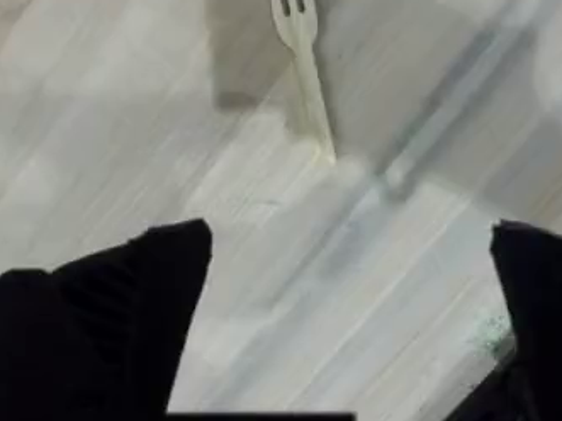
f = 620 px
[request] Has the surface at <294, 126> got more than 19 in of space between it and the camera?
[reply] No.
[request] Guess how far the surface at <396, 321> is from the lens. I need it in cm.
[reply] 42.7 cm.
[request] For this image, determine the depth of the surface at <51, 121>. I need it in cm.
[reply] 39.0 cm.
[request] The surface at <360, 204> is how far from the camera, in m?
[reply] 0.399 m.
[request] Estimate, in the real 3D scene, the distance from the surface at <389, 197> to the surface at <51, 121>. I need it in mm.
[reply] 213 mm.
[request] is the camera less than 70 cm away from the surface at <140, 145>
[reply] Yes.
